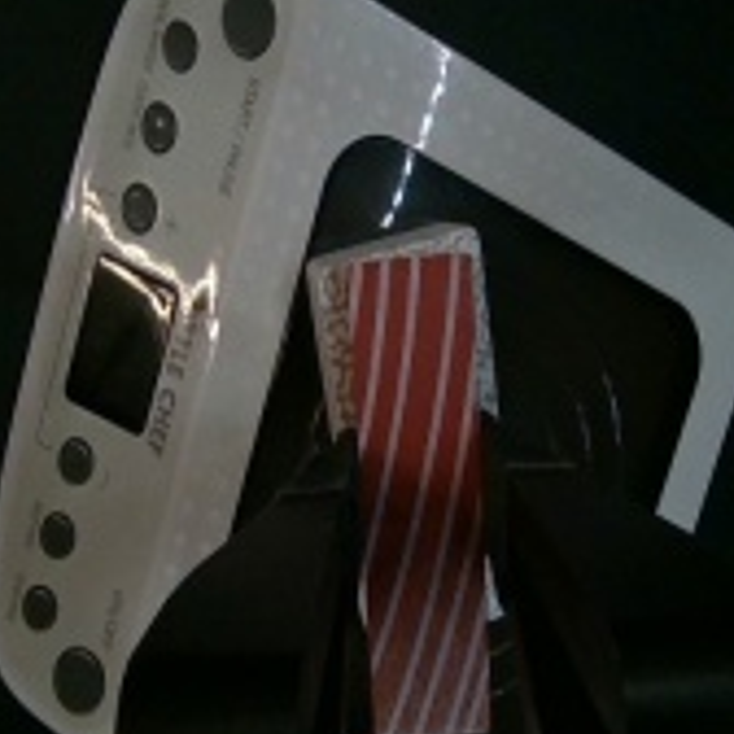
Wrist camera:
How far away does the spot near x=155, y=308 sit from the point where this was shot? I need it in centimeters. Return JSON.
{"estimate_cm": 16.0}
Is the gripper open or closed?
Closed around an object
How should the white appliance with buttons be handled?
Gently, without pressing its buttons
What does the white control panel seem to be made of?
It seems to be made of hard, glossy plastic.
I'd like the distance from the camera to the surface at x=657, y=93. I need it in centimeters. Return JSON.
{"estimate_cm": 20.6}
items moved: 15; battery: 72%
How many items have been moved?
15 items
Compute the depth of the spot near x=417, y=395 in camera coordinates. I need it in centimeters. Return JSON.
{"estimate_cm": 12.9}
